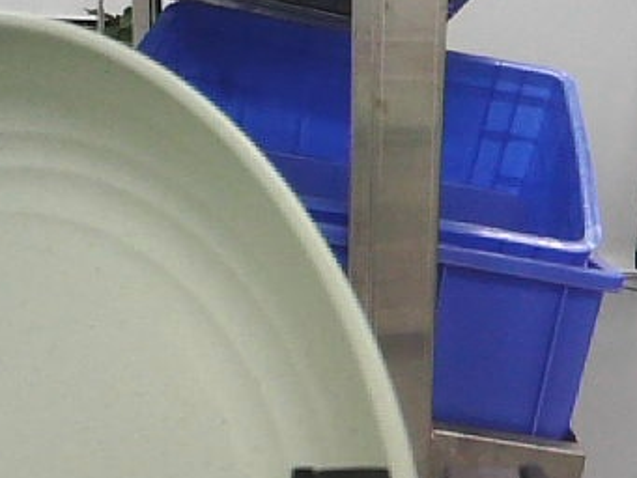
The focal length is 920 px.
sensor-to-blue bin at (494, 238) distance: 27.5in
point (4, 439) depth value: 6.5in
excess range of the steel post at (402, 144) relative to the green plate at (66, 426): 18.6in
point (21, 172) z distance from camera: 6.5in
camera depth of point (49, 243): 6.4in
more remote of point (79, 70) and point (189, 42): point (189, 42)
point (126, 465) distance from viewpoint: 6.1in
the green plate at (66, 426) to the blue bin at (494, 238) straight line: 22.4in
